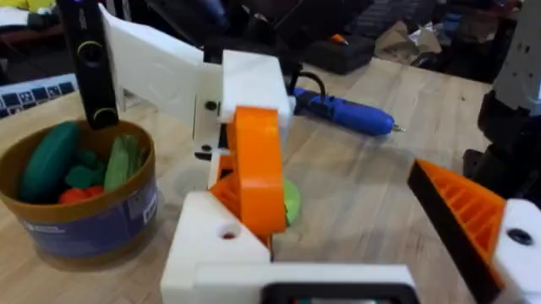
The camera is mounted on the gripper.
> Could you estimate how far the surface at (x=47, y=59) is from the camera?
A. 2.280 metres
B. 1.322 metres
B.
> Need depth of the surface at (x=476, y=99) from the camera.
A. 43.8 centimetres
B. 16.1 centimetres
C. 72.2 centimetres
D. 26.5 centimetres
C.
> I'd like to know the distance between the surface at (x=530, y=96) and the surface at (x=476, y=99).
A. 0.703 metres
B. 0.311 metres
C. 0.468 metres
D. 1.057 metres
C.
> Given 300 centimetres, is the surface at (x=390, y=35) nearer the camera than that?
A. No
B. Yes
B.
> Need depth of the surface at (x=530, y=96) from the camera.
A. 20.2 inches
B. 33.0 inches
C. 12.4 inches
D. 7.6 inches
C.
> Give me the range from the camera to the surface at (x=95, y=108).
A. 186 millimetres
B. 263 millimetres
B.
